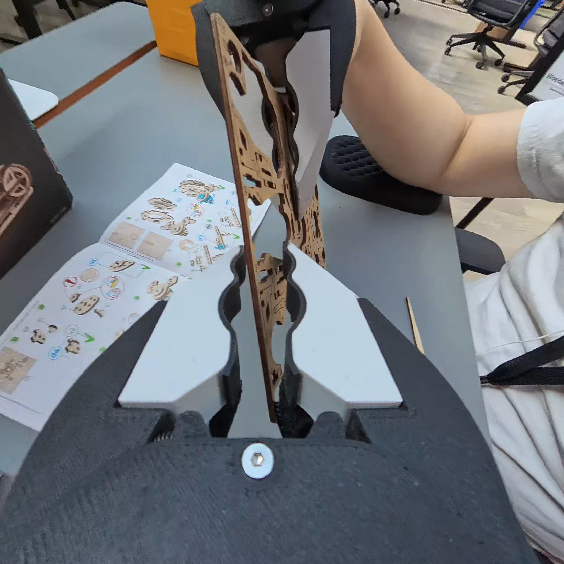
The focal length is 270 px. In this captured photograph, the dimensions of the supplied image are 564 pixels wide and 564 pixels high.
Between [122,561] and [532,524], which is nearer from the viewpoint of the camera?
[122,561]

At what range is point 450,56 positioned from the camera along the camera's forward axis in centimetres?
314.7

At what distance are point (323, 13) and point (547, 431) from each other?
0.386 m

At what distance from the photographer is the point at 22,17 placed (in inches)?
62.05

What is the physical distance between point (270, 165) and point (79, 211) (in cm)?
26.2

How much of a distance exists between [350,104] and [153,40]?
20.07 inches

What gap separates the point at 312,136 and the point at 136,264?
0.203 meters

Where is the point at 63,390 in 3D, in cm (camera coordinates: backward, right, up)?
(-19.9, -16.6, -8.1)

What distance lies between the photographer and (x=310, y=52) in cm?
14.6

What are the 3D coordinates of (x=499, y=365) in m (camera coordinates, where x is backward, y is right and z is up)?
(-0.313, 0.231, -0.088)

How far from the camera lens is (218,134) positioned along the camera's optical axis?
400 mm

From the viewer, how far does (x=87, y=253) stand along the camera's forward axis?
25.0 cm

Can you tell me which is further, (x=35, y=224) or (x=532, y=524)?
(x=532, y=524)

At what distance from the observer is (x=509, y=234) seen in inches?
64.12

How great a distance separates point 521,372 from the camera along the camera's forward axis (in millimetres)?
284

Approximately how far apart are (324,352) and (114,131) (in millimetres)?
443

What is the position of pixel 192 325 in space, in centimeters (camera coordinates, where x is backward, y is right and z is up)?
(-8.4, -2.8, -1.3)

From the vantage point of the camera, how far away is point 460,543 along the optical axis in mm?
44

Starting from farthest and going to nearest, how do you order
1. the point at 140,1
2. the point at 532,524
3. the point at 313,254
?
the point at 140,1 → the point at 532,524 → the point at 313,254

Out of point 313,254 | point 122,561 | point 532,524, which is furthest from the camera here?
point 532,524

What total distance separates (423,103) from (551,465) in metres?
0.372

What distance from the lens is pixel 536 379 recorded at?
276mm

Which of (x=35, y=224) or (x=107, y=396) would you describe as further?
(x=35, y=224)
